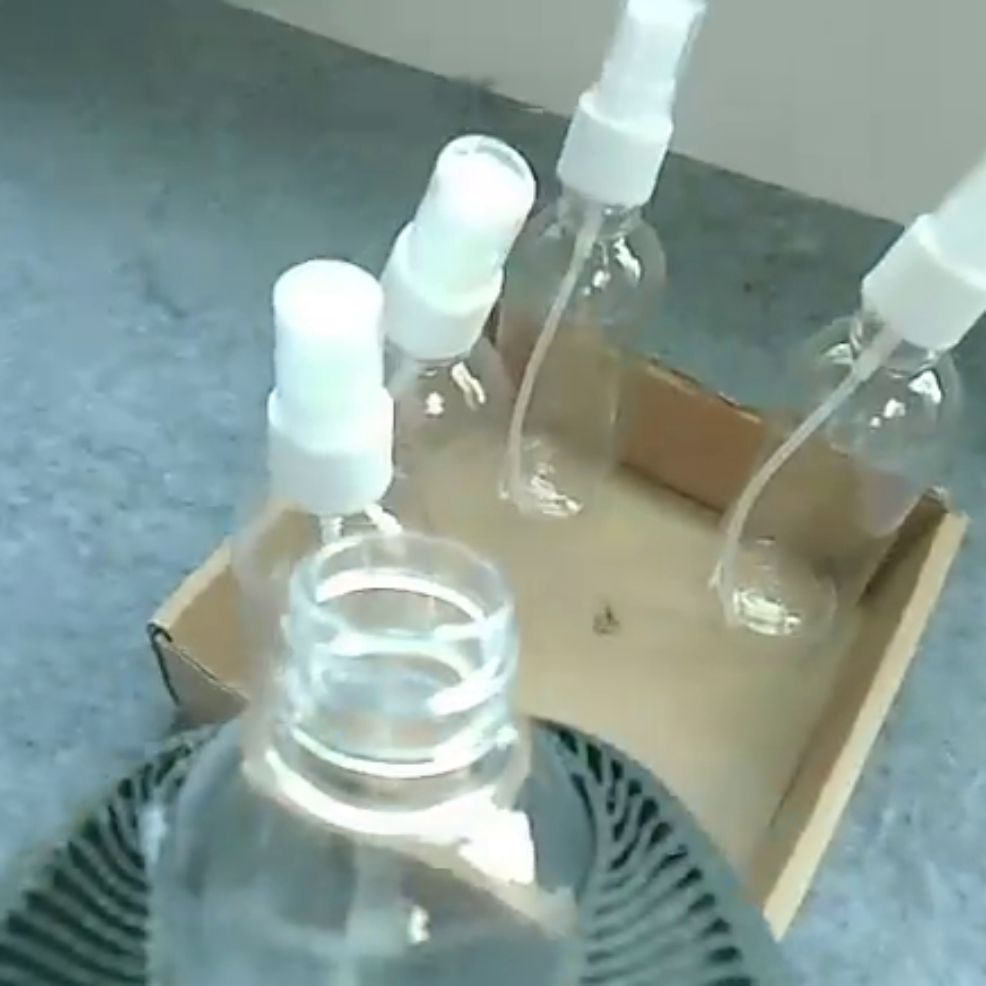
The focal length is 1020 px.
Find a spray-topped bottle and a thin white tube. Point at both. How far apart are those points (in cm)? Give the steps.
Spray-topped bottle: pixel (867, 412), depth ≈ 22.7 cm
Thin white tube: pixel (887, 340), depth ≈ 21.3 cm
Gap across the image ≈ 1.3 cm
Depth gap = 22.7 − 21.3 = 1.4 cm
Total distance = √(gap across the image² + depth gap²) = √(1.3² + 1.4²) = 1.9 cm
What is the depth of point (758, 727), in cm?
27.2
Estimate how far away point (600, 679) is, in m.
0.279
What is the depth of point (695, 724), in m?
0.271
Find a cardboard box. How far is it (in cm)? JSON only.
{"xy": [751, 724], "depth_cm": 27.2}
